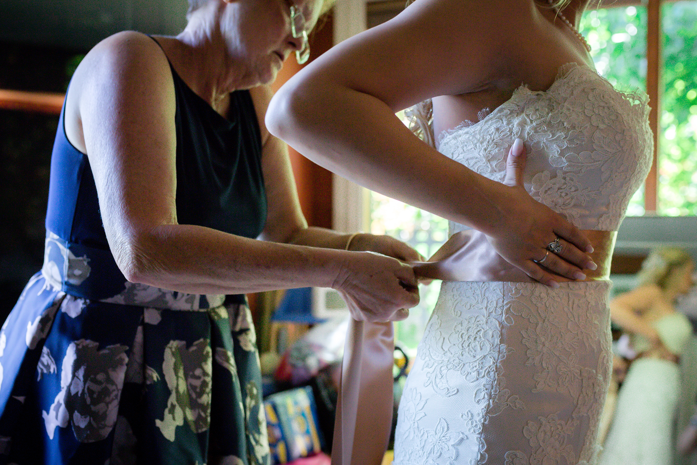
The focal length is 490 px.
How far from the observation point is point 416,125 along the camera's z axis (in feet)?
3.18

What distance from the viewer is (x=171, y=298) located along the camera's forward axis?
889 millimetres

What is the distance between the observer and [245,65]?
1.04 m

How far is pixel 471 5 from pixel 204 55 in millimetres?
575

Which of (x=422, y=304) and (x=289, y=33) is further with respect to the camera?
(x=422, y=304)

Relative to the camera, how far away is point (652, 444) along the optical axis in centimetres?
271

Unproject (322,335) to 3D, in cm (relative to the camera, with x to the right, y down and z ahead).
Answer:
(-18, 70, 330)

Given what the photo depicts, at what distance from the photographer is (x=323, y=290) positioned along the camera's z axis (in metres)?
3.42

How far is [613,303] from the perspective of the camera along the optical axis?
2.88 m

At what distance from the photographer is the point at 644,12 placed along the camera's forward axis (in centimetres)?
366

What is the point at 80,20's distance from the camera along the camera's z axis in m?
1.81

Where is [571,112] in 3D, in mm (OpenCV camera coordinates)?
(340, -182, 743)

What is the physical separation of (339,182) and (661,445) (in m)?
2.72

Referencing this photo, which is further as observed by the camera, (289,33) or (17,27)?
(17,27)

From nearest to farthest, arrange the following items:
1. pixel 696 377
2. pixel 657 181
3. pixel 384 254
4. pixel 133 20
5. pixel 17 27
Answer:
pixel 384 254 → pixel 17 27 → pixel 133 20 → pixel 696 377 → pixel 657 181

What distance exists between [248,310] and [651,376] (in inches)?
103

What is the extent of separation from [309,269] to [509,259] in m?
0.30

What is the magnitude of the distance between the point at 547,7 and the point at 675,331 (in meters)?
2.59

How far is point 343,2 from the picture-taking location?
3885 mm

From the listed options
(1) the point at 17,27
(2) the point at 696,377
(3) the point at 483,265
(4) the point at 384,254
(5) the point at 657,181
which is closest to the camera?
(3) the point at 483,265

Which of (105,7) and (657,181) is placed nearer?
(105,7)

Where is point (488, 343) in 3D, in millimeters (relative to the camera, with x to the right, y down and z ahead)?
(213, 169, 743)

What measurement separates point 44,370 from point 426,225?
3.46 m
